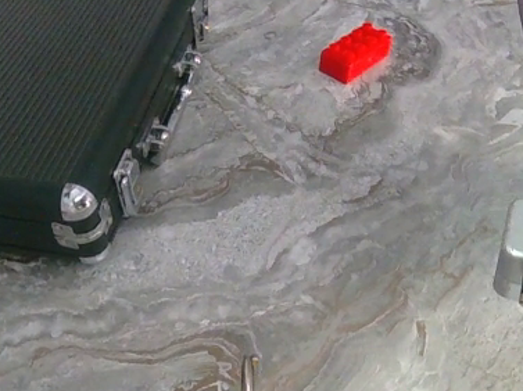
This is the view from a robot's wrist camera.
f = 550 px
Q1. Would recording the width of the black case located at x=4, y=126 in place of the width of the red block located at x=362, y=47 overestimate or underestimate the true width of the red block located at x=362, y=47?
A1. overestimate

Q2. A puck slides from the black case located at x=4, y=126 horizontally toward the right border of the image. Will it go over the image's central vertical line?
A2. yes

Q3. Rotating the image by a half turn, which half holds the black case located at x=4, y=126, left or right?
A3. right

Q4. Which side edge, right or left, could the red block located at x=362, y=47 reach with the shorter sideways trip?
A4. right

